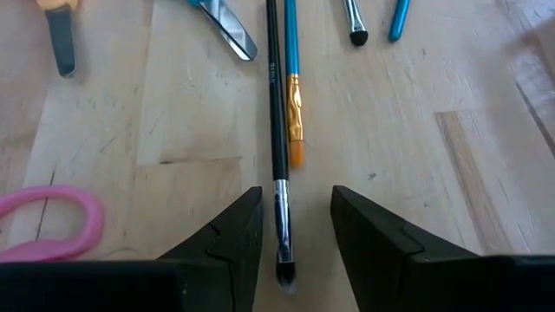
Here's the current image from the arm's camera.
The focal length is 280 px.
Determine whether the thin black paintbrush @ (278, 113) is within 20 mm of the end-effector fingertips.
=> no
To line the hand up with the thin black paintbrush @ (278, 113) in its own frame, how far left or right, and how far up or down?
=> left: 9 mm / up: 30 mm
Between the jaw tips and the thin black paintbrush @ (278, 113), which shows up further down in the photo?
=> the jaw tips
